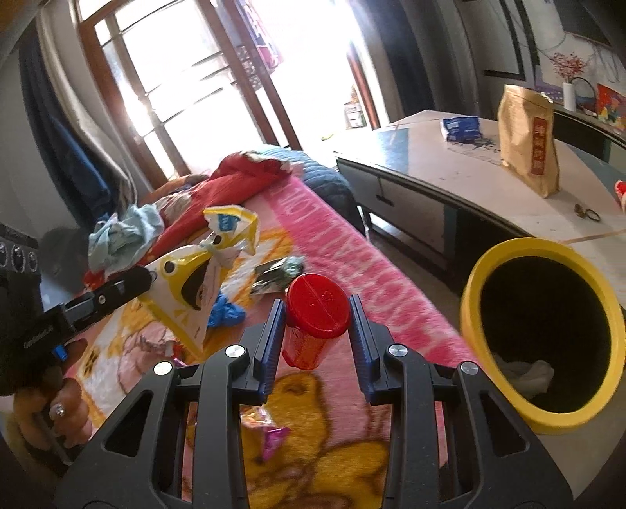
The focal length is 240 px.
excess range of the point at 366,140 relative to the point at 169,257 = 34 inches.
measured depth of the yellow-rimmed bin near 520,247 = 10 inches.
the point at 269,361 compared to the red-lidded snack can near 309,341, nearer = The point at 269,361.
the point at 364,368 camera distance = 3 inches.
the point at 297,408 vs the point at 400,165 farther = The point at 400,165.
